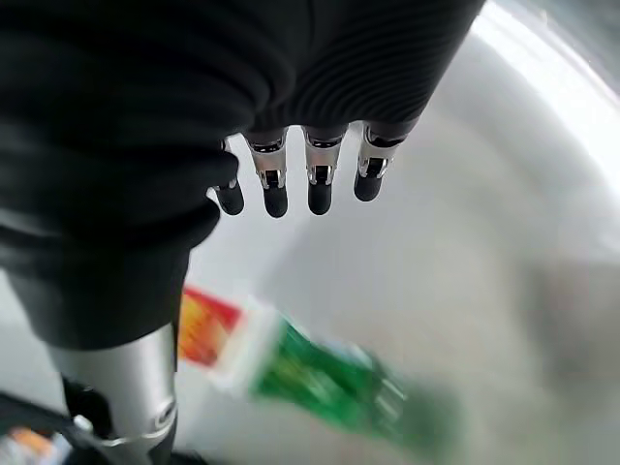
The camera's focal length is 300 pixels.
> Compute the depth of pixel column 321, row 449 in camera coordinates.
The camera sees pixel column 321, row 449 at a depth of 22.2 centimeters.
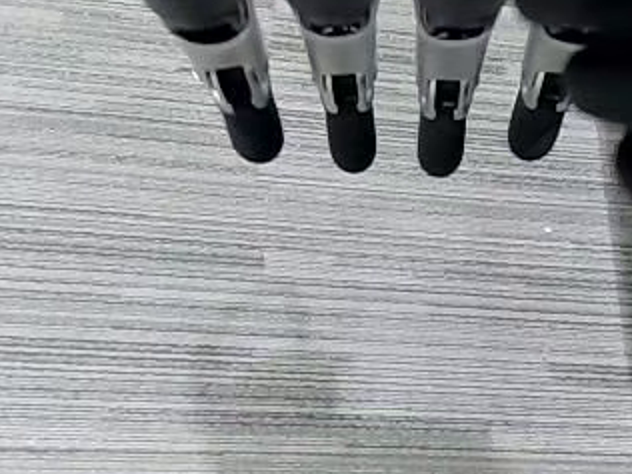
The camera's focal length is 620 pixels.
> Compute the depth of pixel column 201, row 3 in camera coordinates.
The camera sees pixel column 201, row 3 at a depth of 9.8 centimeters.
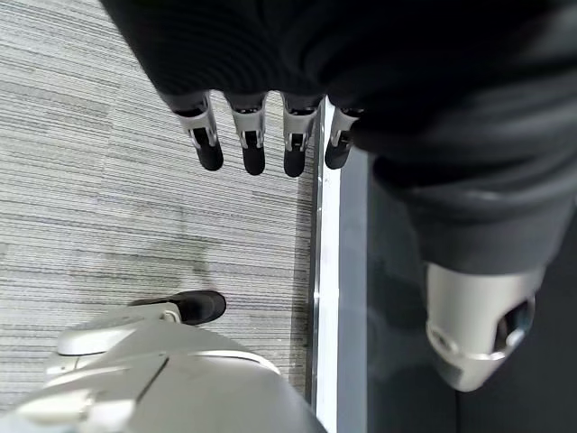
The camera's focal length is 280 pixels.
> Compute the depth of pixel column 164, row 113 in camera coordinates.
The camera sees pixel column 164, row 113 at a depth of 62.7 centimeters.
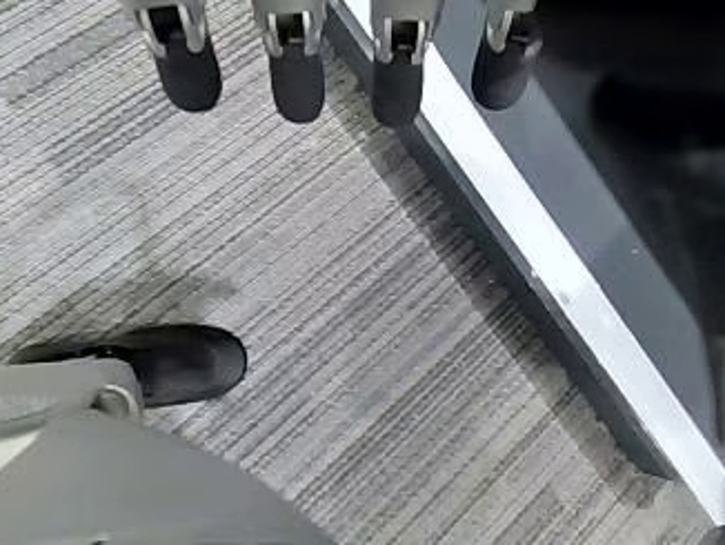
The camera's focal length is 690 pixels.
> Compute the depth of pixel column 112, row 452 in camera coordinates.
The camera sees pixel column 112, row 452 at a depth of 22.8 centimeters.
